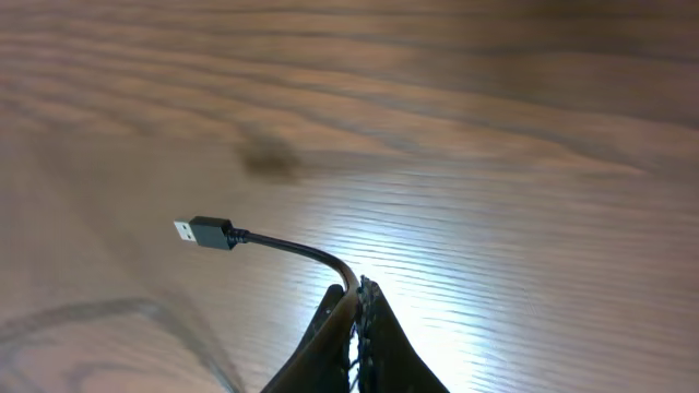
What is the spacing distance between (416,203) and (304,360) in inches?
5.44

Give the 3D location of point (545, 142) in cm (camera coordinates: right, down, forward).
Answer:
(9.4, -2.5, 16.7)

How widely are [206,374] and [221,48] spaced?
227 mm

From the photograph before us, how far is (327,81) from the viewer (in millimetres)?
196

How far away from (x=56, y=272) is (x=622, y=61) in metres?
0.409

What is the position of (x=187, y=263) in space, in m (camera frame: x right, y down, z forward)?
(-0.111, 0.048, 0.247)

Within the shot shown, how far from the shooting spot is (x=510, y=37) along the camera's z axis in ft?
0.540

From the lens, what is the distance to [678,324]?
0.161 metres

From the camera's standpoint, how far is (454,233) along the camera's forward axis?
0.186m

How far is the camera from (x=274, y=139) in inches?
8.32

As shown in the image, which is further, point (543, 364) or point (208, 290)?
point (208, 290)

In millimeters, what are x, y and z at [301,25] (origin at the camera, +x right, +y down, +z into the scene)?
(-24, -94, 195)

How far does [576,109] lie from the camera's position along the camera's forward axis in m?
0.161

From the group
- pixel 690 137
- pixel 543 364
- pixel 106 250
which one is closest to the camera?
pixel 690 137

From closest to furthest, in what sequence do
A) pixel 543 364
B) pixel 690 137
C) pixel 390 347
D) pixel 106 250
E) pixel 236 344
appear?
pixel 390 347
pixel 690 137
pixel 543 364
pixel 236 344
pixel 106 250

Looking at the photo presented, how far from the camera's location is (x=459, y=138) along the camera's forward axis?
17.9 centimetres

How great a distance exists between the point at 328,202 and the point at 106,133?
17.5 cm

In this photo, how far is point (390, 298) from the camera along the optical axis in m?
0.203

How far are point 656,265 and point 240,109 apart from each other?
0.229 m

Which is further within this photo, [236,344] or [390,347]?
[236,344]

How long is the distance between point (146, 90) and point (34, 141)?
0.125m

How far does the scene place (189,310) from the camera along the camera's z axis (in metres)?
0.254

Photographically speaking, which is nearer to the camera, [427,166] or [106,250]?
[427,166]
